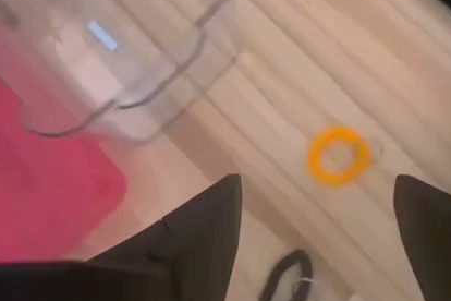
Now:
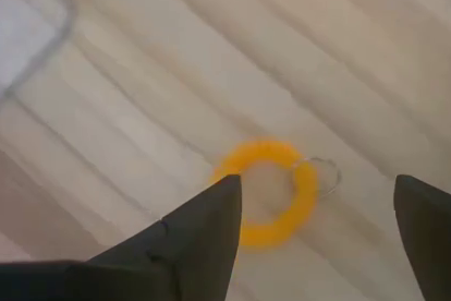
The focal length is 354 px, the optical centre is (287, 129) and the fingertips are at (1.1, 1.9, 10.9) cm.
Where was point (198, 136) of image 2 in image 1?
[304, 123]
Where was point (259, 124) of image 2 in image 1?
[338, 119]
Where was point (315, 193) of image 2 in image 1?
[368, 159]
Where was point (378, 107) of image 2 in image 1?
[406, 115]
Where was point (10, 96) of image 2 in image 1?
[203, 93]
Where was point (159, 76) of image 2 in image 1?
[285, 89]
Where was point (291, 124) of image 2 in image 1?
[356, 120]
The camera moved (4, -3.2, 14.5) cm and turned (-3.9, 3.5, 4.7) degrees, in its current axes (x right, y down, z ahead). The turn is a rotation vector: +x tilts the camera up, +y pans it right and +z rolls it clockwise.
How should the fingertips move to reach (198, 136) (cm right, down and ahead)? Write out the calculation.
In image 1: (304, 123)
Lens distortion: small
Without the rotation = (304, 123) rotated by (3.9, -3.5, -4.7) degrees = (281, 98)
Parallax in x = 281 − 198 = 83 px
Pixels from centre = 281 − 287 = -6 px
Depth = (focal length × move right − pixels from centre × move ahead) ÷ parallax = (354 × 4 − (-6) × 14.5) ÷ 83 = (1416 − (-87)) ÷ 83 = 1503 ÷ 83 = 18.1 cm
Right of the camera = (x − centre x) × depth ÷ focal length = (198 − 287) × 18.1 ÷ 354 = -4.6 cm
Down from the camera = (y − centre y) × depth ÷ focal length = (136 − 129) × 18.1 ÷ 354 = 0.4 cm
Offset = (right, down, depth) − fingertips = (-4.6, 0.4, 18.1) − (1.1, 1.9, 10.9) = (-5.7, -1.5, 7.2) cm
If I closed now, would that point be between the fingertips? no
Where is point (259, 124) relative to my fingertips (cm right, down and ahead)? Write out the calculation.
In image 1: (338, 119)
Lens distortion: small
Without the rotation = (338, 119) rotated by (3.9, -3.5, -4.7) degrees = (314, 92)
Parallax in x = 314 − 259 = 55 px
Pixels from centre = 314 − 287 = 27 px
Depth = (focal length × move right − pixels from centre × move ahead) ÷ parallax = (354 × 4 − 27 × 14.5) ÷ 55 = (1416 − 391.5) ÷ 55 = 1024.5 ÷ 55 = 18.6 cm
Right of the camera = (x − centre x) × depth ÷ focal length = (259 − 287) × 18.6 ÷ 354 = -1.5 cm
Down from the camera = (y − centre y) × depth ÷ focal length = (124 − 129) × 18.6 ÷ 354 = -0.3 cm
Offset = (right, down, depth) − fingertips = (-1.5, -0.3, 18.6) − (1.1, 1.9, 10.9) = (-2.6, -2.2, 7.7) cm
If I closed now, would that point be between the fingertips? no
